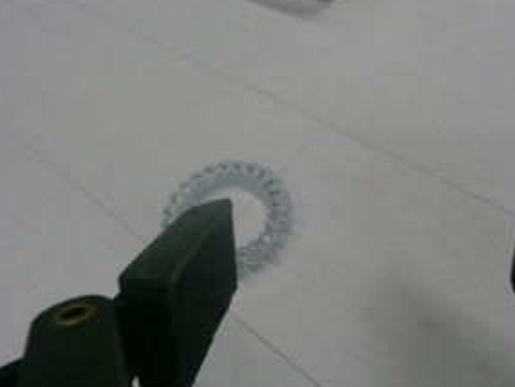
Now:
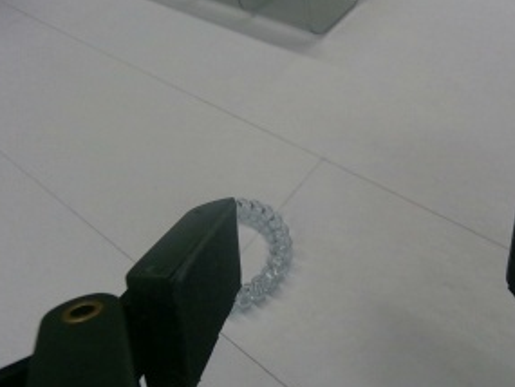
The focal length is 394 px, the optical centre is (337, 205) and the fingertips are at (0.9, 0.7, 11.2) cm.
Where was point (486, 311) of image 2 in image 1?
[498, 283]
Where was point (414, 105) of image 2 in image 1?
[423, 73]
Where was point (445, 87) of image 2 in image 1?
[455, 56]
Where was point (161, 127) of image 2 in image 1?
[159, 90]
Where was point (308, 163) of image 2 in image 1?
[311, 129]
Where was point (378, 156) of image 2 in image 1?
[385, 123]
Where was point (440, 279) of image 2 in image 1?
[448, 248]
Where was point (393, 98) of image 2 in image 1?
[401, 65]
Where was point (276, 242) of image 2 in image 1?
[275, 205]
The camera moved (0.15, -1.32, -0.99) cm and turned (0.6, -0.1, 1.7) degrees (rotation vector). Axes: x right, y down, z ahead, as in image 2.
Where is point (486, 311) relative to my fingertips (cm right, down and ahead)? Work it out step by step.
Same point in image 1: (498, 283)
Lens distortion: small
Without the rotation = (498, 283) rotated by (-0.6, 0.1, -1.7) degrees = (501, 283)
Disparity in y = 283 - 311 = -28 px
Pixels from centre = 283 - 205 = 78 px
Depth = (focal length * move down - pixels from centre * move ahead) / disparity = (394 * (-1.32) - 78 * (-0.99)) / (-28) = (-520.08 - (-77.22)) / (-28) = -442.86 / (-28) = 15.8 cm
Right of the camera = (x - centre x) * depth / focal length = (486 - 337) * 15.8 / 394 = 6.0 cm
Down from the camera = (y - centre y) * depth / focal length = (311 - 205) * 15.8 / 394 = 4.3 cm
Offset = (right, down, depth) - fingertips = (6.0, 4.3, 15.8) - (0.9, 0.7, 11.2) = (5.1, 3.6, 4.6) cm
Between the fingers? no
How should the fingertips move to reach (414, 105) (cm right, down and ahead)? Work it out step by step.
Same point in image 1: (423, 73)
Lens distortion: small
Without the rotation = (423, 73) rotated by (-0.6, 0.1, -1.7) degrees = (420, 75)
Disparity in y = 75 - 105 = -30 px
Pixels from centre = 75 - 205 = -130 px
Depth = (focal length * move down - pixels from centre * move ahead) / disparity = (394 * (-1.32) - (-130) * (-0.99)) / (-30) = (-520.08 - 128.7) / (-30) = -648.78 / (-30) = 21.6 cm
Right of the camera = (x - centre x) * depth / focal length = (414 - 337) * 21.6 / 394 = 4.2 cm
Down from the camera = (y - centre y) * depth / focal length = (105 - 205) * 21.6 / 394 = -5.5 cm
Offset = (right, down, depth) - fingertips = (4.2, -5.5, 21.6) - (0.9, 0.7, 11.2) = (3.3, -6.2, 10.4) cm
Between the fingers? no
